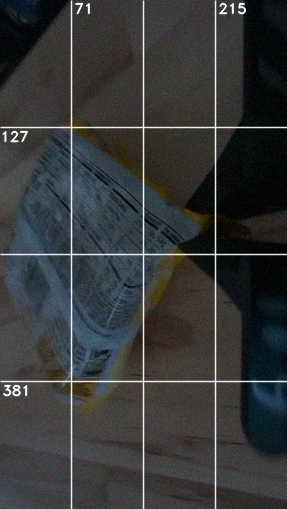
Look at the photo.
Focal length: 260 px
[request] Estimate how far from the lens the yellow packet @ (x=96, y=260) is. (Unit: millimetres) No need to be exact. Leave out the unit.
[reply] 104
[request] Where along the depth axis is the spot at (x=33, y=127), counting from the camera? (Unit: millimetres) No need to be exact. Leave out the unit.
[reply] 210
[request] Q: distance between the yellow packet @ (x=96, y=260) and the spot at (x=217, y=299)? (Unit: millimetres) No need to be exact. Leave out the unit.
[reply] 55
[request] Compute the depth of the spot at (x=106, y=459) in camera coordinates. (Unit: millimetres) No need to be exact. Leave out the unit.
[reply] 141
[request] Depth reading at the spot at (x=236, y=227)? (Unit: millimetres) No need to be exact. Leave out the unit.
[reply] 95
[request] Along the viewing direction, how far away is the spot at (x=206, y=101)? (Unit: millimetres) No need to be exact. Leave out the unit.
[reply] 123
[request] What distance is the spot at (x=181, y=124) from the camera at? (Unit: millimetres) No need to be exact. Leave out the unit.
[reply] 130
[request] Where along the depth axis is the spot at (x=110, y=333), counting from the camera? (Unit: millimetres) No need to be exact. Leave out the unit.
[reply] 102
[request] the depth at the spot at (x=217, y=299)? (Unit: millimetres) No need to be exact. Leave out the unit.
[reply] 113
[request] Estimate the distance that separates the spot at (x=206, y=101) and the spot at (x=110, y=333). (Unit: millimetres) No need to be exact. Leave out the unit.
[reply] 115
